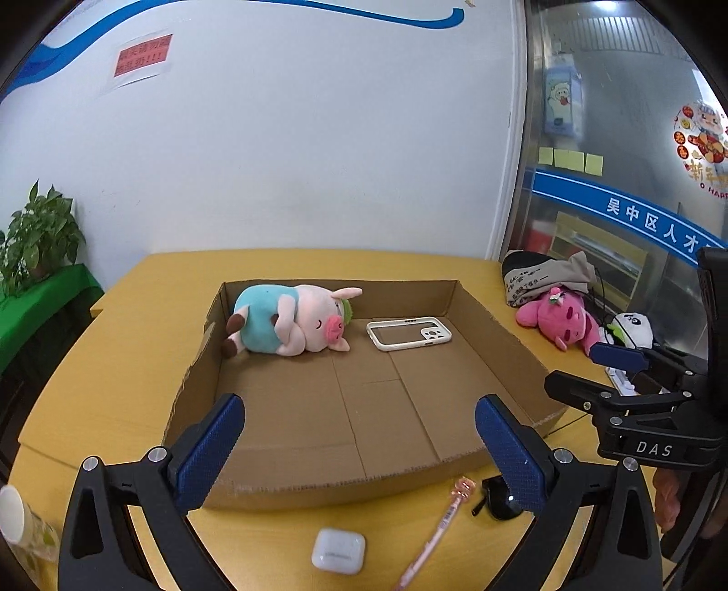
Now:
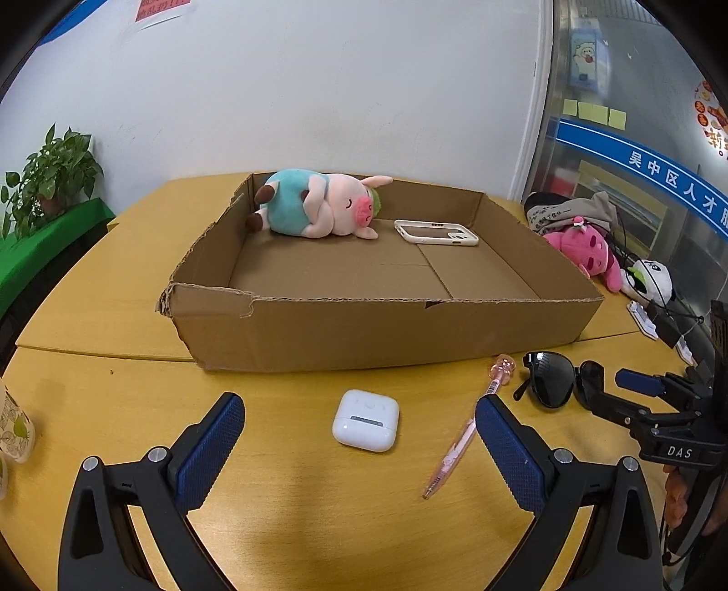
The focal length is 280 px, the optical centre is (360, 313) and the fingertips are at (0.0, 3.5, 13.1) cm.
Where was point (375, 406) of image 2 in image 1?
[345, 543]
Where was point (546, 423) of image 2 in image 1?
[501, 532]
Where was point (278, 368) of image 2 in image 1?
[262, 507]
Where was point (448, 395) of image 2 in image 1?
[410, 521]
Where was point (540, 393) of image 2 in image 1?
[495, 511]
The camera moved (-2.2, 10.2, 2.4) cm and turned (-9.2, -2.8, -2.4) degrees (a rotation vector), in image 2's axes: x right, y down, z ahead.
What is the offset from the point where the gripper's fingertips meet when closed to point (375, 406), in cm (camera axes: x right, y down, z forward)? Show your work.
Match in image 1: (345, 543)
Lens distortion: too large to triangulate
Estimated depth ≈ 18.6 cm
Right of the camera ≈ 1.1 cm
Down from the camera ≈ 6.4 cm
Offset = (right, down, depth) - fingertips = (1.1, 6.4, 18.6) - (0.0, 3.5, 13.1) = (1.1, 2.9, 5.5) cm
Is that point where the fingertips would close? no
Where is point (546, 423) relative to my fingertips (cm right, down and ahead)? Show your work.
Match in image 1: (501, 532)
Lens distortion: too large to triangulate
Estimated depth ≈ 20.3 cm
Right of the camera ≈ 17.2 cm
Down from the camera ≈ 10.2 cm
Offset = (right, down, depth) - fingertips = (17.2, 10.2, 20.3) - (0.0, 3.5, 13.1) = (17.2, 6.7, 7.2) cm
Is that point where the fingertips would close? no
